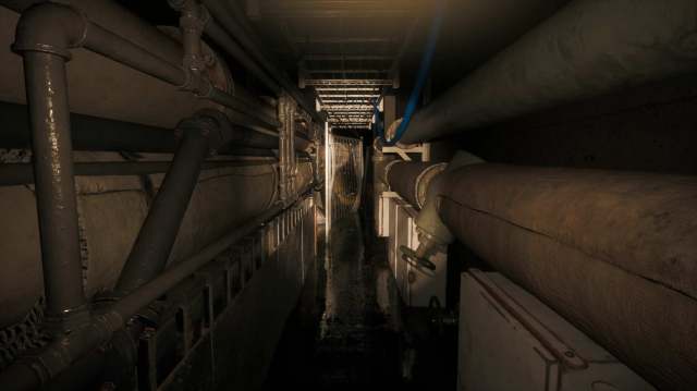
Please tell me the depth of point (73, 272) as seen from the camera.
Roughly 0.751 meters.
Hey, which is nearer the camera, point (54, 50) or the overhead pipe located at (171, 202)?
Point (54, 50).
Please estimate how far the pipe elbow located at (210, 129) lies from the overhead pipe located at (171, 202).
Roughly 0.300 meters.
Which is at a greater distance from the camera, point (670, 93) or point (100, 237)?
Point (670, 93).
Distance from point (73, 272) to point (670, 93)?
Roughly 1.726 meters.
